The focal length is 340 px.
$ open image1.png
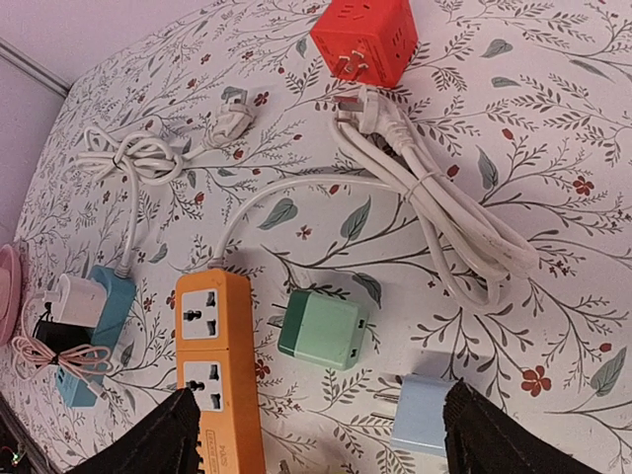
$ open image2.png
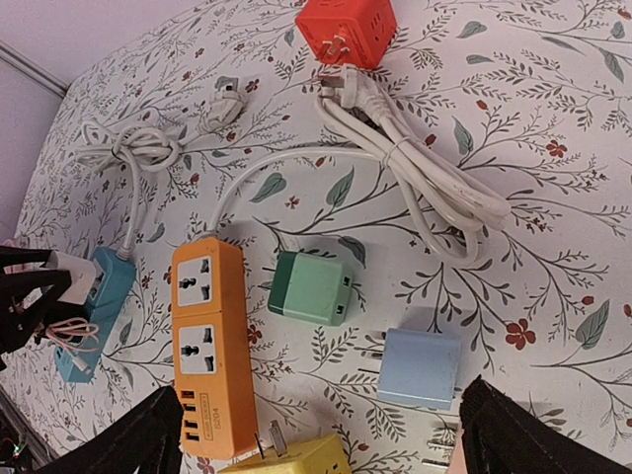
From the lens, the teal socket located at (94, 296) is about 0.276 meters away.
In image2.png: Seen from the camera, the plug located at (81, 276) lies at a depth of 0.251 meters.
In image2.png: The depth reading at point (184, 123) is 0.340 meters.
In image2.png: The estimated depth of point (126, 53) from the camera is 0.498 meters.
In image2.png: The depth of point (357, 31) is 0.220 meters.
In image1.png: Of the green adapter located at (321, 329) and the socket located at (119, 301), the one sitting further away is the socket.
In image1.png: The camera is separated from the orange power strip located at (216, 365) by 0.203 meters.
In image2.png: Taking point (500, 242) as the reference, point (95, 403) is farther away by 0.097 meters.
